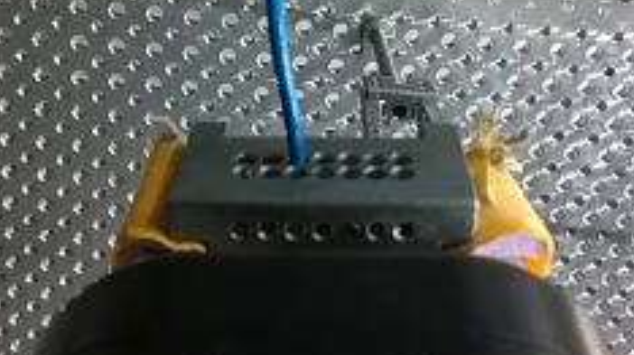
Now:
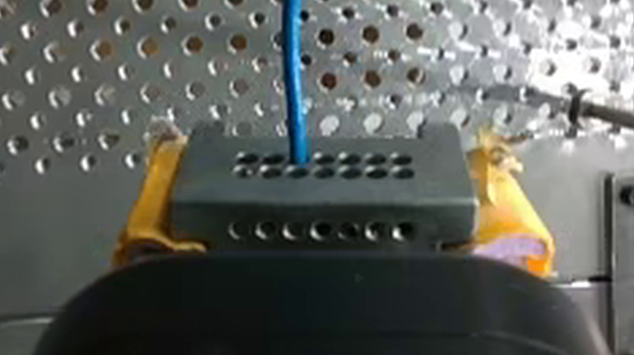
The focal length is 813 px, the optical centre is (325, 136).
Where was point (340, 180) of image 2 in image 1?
moved
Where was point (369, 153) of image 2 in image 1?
on the gripper
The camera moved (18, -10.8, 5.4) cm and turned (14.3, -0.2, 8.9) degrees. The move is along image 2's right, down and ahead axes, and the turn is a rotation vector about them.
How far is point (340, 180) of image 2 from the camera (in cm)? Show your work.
In image 1: it moved, so can't triangulate
Depth by eye ≈ 11.3 cm
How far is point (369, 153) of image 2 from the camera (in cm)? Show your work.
In image 1: it moves with the camera, so can't triangulate
Depth by eye ≈ 11.8 cm
